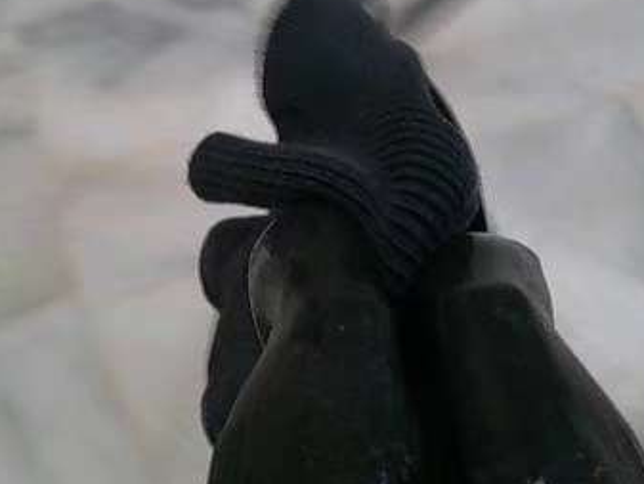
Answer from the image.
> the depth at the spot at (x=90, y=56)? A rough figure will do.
87 cm
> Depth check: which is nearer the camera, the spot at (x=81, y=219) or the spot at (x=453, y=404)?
the spot at (x=453, y=404)
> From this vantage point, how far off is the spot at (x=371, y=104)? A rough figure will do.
10 cm
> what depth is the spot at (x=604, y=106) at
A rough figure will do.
78 cm
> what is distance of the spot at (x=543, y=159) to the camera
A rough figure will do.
76 cm
